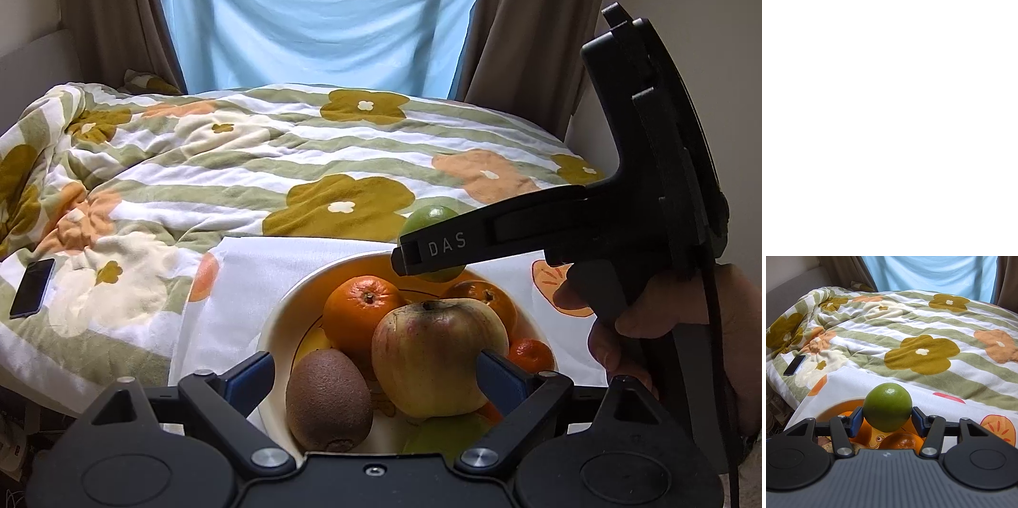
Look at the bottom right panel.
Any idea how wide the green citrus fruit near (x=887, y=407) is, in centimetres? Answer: Roughly 4.8 centimetres.
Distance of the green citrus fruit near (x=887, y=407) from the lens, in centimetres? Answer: About 12.5 centimetres.
